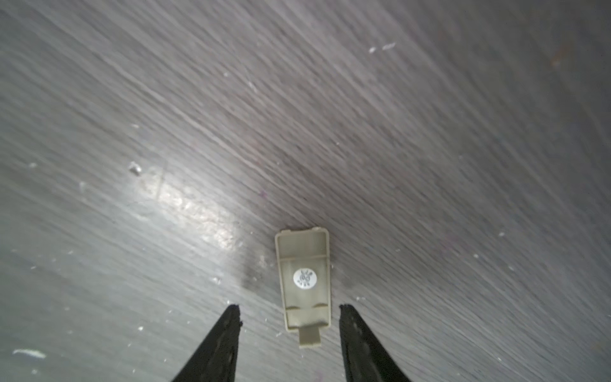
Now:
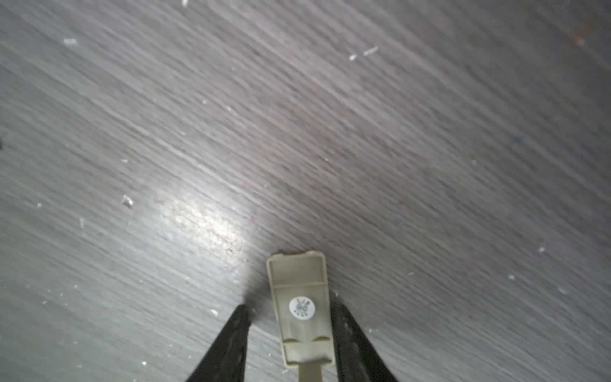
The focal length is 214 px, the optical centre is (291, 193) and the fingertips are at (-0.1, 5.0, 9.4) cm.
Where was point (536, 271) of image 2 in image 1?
[494, 252]
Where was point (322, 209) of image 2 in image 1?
[328, 189]
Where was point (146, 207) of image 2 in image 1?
[155, 175]
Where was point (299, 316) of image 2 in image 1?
[301, 285]
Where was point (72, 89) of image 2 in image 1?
[80, 43]
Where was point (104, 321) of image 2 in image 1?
[100, 287]
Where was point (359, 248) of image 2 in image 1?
[357, 226]
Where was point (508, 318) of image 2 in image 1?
[468, 289]
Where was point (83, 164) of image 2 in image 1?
[87, 126]
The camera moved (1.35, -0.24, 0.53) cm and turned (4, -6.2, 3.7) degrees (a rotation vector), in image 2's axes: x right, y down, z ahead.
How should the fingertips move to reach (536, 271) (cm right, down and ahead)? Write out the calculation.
Same point in image 1: (494, 252)
Lens distortion: small
Without the rotation = (494, 252) rotated by (-4, 6.2, -3.7) degrees = (553, 261)
Shift in x = 553 - 536 = 17 px
Pixels from centre = 553 - 291 = 262 px
Depth = (focal length * move right - pixels from centre * move ahead) / shift = (214 * 1.35 - 262 * 0.53) / 17 = (288.9 - 138.86) / 17 = 150.04 / 17 = 8.8 cm
Right of the camera ~ 10.1 cm
Down from the camera ~ 3.0 cm
Offset = (right, down, depth) - fingertips = (10.1, 3.0, 8.8) - (-0.1, 5.0, 9.4) = (10.2, -2.0, -0.6) cm
If I closed now, would that point be between the fingertips? no
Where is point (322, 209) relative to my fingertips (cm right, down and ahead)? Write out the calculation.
Same point in image 1: (328, 189)
Lens distortion: small
Without the rotation = (328, 189) rotated by (-4, 6.2, -3.7) degrees = (353, 201)
Shift in x = 353 - 322 = 31 px
Pixels from centre = 353 - 291 = 62 px
Depth = (focal length * move right - pixels from centre * move ahead) / shift = (214 * 1.35 - 62 * 0.53) / 31 = (288.9 - 32.86) / 31 = 256.04 / 31 = 8.3 cm
Right of the camera = (x - centre x) * depth / focal length = (322 - 291) * 8.3 / 214 = 1.2 cm
Down from the camera = (y - centre y) * depth / focal length = (209 - 193) * 8.3 / 214 = 0.6 cm
Offset = (right, down, depth) - fingertips = (1.2, 0.6, 8.3) - (-0.1, 5.0, 9.4) = (1.3, -4.4, -1.1) cm
If I closed now, would that point be between the fingertips? no
